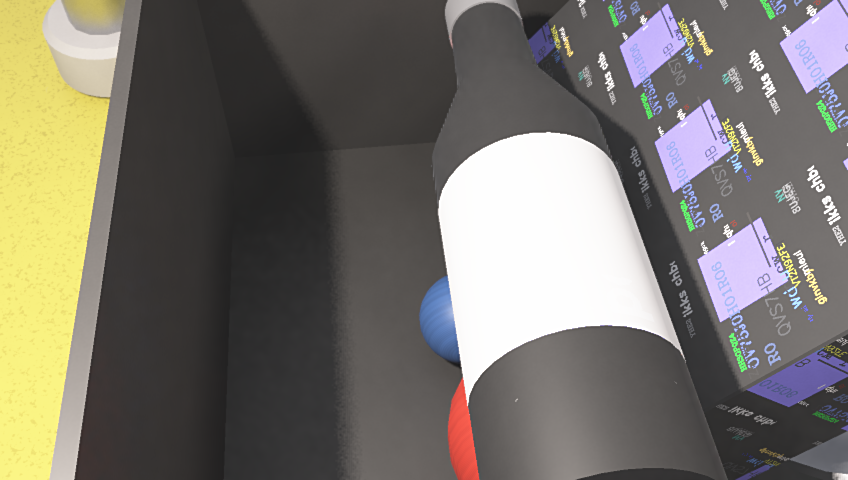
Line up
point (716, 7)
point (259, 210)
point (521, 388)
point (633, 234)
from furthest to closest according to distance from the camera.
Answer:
point (259, 210)
point (716, 7)
point (633, 234)
point (521, 388)

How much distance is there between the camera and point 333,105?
1.516 feet

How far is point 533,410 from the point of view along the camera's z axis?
219mm

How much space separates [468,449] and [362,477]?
0.07m

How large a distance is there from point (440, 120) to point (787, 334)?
253 millimetres

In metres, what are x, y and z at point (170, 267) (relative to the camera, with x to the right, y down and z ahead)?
(-0.085, 0.009, 0.308)

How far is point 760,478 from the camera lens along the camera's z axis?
372 mm

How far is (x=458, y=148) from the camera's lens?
0.29 meters

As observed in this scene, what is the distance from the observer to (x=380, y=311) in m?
0.42

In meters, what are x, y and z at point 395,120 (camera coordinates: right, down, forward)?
(-0.015, -0.062, 0.475)

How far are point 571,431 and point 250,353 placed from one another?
229 mm

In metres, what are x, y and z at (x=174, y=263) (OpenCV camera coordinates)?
(-0.085, 0.008, 0.315)

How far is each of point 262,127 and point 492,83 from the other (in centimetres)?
19.4

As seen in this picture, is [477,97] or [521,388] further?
[477,97]

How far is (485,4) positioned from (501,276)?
15.0cm

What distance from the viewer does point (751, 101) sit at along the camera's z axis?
30.0cm

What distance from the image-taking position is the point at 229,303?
0.43m

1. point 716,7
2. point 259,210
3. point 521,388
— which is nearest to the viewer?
point 521,388

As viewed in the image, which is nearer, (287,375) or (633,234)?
(633,234)

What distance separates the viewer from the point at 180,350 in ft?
1.03

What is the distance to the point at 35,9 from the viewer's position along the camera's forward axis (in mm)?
567

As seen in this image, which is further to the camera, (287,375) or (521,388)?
(287,375)
